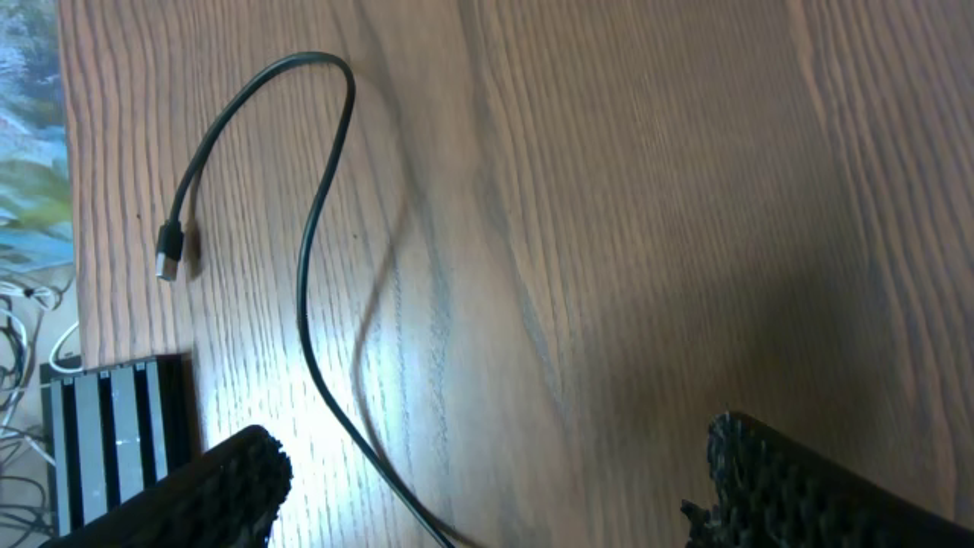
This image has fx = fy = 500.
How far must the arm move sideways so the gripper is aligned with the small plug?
Left 7.1 inches

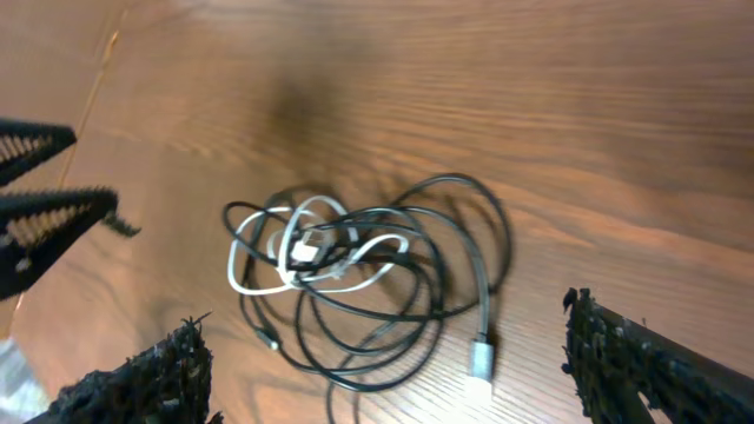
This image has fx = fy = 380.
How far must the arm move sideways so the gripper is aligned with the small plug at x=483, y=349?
Right 2.9 inches

